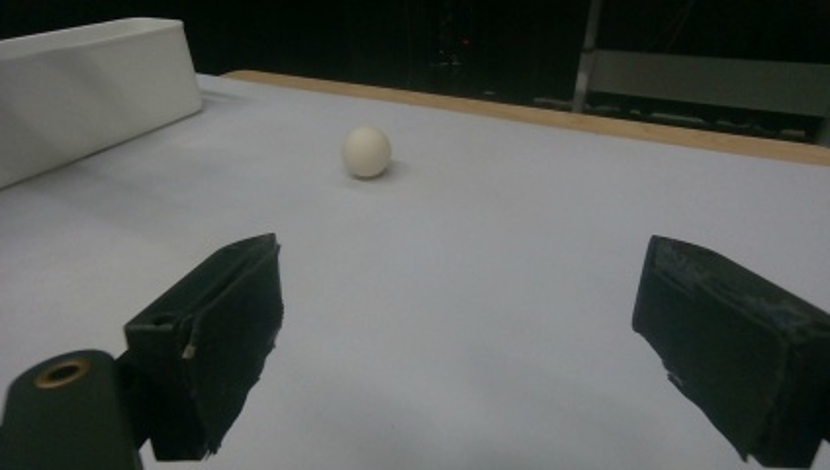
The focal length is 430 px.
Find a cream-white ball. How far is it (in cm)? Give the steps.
Pixel: (367, 147)
Edges: (367, 128), (367, 177)
Size in the image = 177 - 128 = 49 px
Real size ~ 3.7 cm
Distance from the camera = focal length * real size / size in the image = 430 * 3.7 / 49 = 32.5 cm
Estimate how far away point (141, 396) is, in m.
0.061
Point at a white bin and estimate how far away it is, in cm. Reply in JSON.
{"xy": [96, 79], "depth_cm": 38.5}
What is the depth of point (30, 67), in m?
0.343
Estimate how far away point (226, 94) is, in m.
0.540
